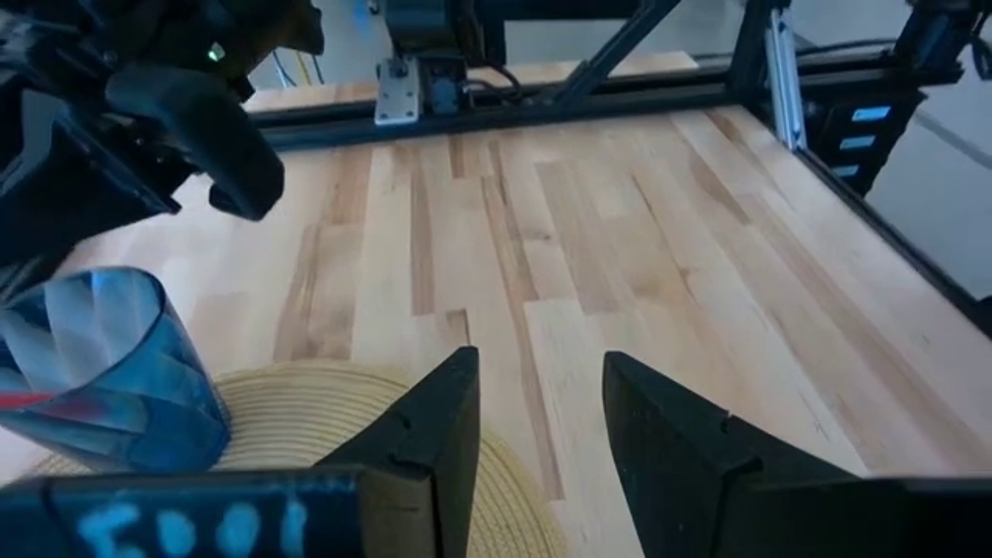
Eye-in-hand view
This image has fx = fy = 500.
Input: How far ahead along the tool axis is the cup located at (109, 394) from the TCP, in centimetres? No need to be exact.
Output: approx. 10 cm
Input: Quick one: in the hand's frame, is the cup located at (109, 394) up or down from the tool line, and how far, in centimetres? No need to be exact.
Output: down: 7 cm
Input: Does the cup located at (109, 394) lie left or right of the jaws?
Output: left
